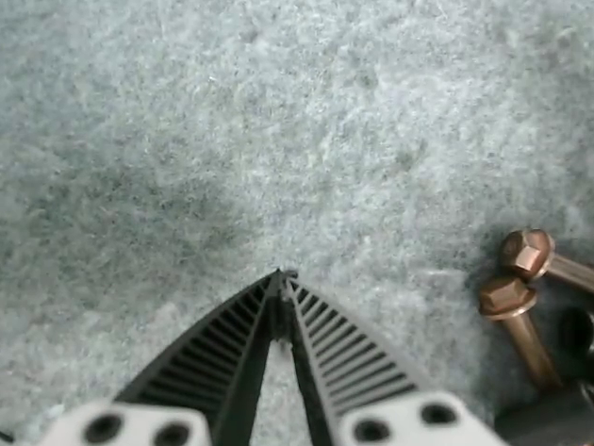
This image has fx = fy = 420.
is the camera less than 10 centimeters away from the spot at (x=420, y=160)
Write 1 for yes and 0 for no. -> 0
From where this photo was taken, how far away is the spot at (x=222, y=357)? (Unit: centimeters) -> 9.8
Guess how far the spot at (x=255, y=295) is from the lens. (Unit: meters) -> 0.125
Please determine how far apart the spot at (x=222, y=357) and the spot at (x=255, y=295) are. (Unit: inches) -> 1.2
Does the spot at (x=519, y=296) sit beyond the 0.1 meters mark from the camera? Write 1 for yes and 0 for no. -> 1
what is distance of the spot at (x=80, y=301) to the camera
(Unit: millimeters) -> 152
